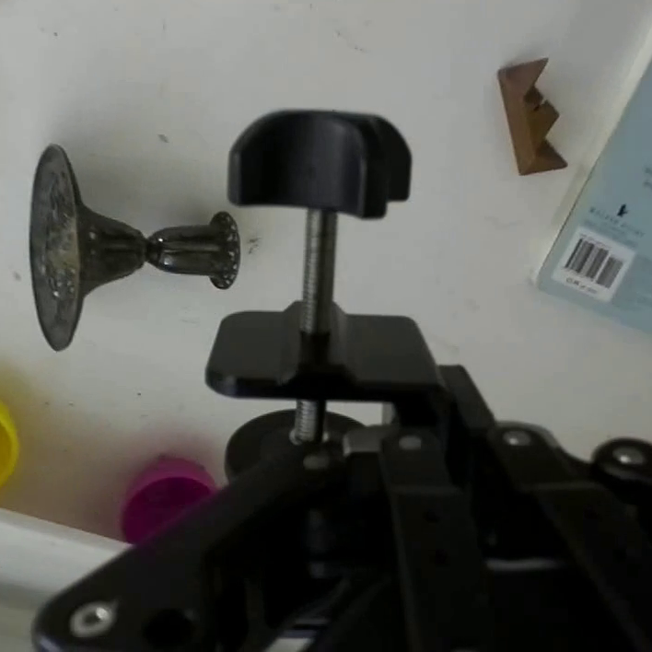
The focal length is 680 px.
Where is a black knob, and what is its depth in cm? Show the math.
Position in the image: (321, 160)
Edge pixels: (230, 152), (410, 171)
Size in the image = sqrt((410 - 230)**2 + (171 - 152)**2) = 181 px
Real size ~ 3.7 cm
Distance = focal length * real size / size in the image = 680 * 3.7 / 181 = 13.9 cm
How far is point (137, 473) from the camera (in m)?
0.42
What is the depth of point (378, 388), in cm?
14.3
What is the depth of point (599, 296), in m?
0.44
